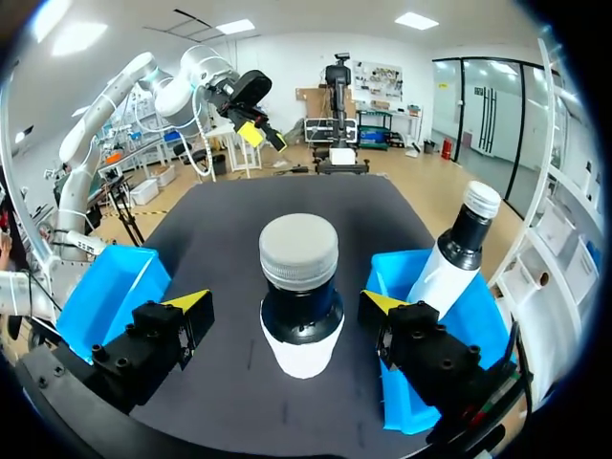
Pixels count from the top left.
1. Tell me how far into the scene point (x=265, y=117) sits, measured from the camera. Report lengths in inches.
15.3
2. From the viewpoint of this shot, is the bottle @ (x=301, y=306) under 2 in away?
No.
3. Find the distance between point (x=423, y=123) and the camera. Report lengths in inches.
143.4
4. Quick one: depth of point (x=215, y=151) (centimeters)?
363.4
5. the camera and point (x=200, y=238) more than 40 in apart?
No.
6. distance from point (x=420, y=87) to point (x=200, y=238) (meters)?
5.133
